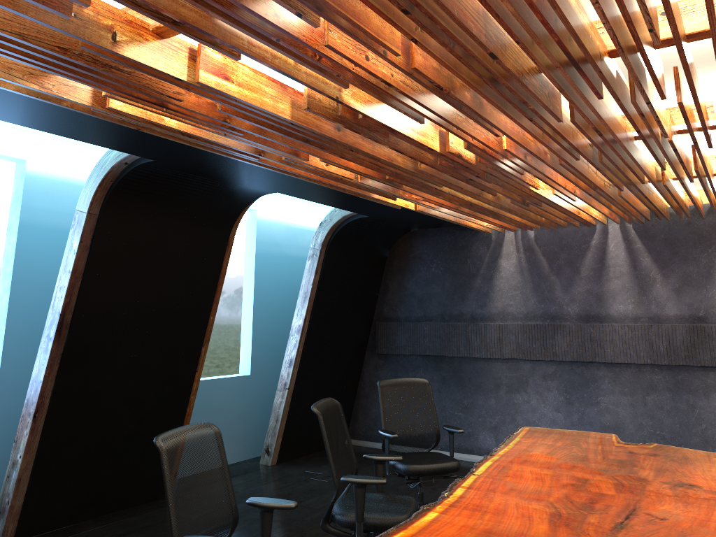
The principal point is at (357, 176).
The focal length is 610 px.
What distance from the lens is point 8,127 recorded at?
19.2ft

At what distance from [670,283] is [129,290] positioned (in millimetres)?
5893

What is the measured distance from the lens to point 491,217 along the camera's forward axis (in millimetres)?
6936

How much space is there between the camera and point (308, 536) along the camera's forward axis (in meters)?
5.17

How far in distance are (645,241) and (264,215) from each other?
4995mm

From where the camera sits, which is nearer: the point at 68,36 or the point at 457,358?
the point at 68,36

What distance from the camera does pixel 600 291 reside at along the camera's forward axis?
24.5 feet

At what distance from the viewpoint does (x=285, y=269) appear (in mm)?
9045

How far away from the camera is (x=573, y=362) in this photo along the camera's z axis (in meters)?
7.49

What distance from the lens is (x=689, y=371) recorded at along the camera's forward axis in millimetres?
6816

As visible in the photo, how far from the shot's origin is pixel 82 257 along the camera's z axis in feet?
16.9

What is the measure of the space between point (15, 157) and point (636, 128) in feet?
17.8

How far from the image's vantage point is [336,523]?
12.9 ft

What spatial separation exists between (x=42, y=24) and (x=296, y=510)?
5.16 m

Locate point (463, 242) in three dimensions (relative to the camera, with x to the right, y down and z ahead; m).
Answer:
(1.48, 0.92, 8.57)

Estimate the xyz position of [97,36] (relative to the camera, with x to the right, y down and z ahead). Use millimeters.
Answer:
(-1100, -590, 2590)

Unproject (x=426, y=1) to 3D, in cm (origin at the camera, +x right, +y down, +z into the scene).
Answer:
(26, -65, 228)

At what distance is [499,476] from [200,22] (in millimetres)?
3293

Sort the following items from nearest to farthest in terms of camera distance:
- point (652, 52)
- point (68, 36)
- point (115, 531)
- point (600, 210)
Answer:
point (68, 36), point (652, 52), point (115, 531), point (600, 210)

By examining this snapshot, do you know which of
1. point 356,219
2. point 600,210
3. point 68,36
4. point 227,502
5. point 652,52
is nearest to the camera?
point 68,36

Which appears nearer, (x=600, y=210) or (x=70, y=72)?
(x=70, y=72)

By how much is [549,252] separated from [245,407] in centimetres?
445

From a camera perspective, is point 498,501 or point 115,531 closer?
point 498,501
